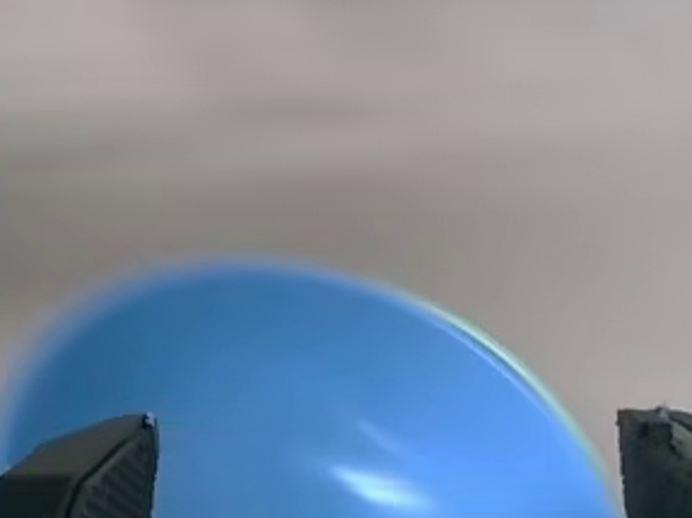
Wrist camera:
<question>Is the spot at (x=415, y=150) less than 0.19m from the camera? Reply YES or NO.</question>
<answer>NO</answer>
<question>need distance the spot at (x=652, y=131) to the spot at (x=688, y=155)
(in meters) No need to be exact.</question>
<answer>0.02</answer>
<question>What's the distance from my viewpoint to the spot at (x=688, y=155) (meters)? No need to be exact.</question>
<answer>0.40</answer>
